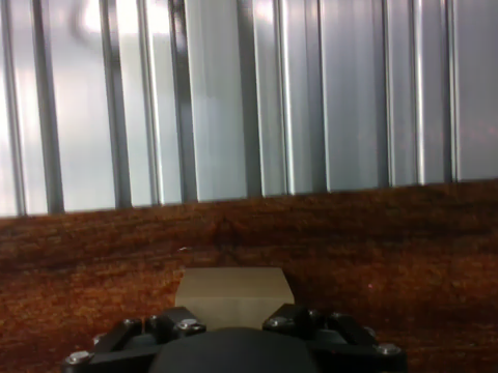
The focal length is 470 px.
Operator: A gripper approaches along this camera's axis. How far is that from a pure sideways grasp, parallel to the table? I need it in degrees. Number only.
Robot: 86
